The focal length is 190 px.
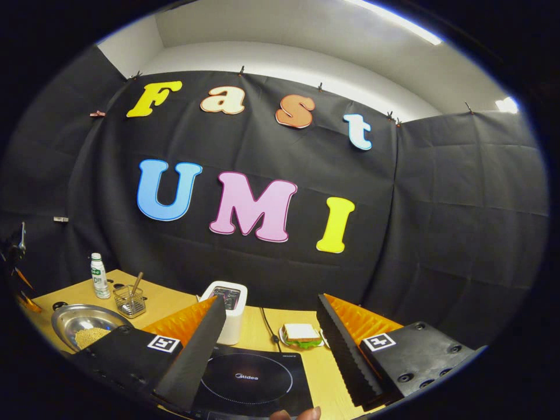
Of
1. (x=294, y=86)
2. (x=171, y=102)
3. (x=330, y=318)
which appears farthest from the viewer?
(x=294, y=86)

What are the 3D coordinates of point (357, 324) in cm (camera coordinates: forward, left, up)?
(8.8, -4.8, -7.8)

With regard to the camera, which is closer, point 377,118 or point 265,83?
point 265,83

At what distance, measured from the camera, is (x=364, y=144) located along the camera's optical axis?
1042 mm

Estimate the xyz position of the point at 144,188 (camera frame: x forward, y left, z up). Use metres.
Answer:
(0.744, 0.653, 0.123)

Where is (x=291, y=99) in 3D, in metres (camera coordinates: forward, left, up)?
(0.947, -0.078, 0.747)

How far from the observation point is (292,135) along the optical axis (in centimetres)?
93.1

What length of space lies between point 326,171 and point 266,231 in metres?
0.473

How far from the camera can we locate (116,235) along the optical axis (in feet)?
2.273

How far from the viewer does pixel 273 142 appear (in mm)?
903

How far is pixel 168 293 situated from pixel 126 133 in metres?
0.954

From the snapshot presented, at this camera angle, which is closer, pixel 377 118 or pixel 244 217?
pixel 244 217

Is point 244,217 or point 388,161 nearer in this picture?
point 244,217

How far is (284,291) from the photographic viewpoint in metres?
0.876

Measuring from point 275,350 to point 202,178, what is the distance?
32.98 inches

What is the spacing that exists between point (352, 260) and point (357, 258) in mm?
35

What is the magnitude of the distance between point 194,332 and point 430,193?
4.216 ft

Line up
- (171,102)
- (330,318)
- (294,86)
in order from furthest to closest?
(294,86) → (171,102) → (330,318)

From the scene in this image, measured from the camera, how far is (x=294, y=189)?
2.997 feet

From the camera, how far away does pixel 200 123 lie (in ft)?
2.687

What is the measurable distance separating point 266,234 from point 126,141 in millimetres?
941

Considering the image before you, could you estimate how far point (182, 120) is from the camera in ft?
2.580

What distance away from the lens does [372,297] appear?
0.964 metres
